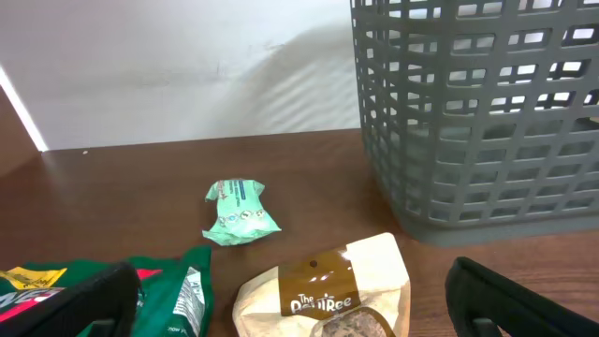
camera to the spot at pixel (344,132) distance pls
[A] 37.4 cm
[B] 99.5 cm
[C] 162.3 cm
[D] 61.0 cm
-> D
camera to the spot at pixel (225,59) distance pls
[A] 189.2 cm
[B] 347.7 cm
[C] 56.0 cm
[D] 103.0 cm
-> C
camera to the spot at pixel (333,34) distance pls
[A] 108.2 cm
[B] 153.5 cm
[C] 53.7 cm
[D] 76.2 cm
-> C
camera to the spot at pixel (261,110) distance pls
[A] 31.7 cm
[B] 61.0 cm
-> B
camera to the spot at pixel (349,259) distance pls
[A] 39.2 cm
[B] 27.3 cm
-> B
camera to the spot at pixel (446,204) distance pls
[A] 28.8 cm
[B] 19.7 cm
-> A
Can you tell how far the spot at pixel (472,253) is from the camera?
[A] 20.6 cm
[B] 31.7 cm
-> B
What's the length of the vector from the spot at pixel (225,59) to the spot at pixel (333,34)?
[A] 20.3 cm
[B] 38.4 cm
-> A
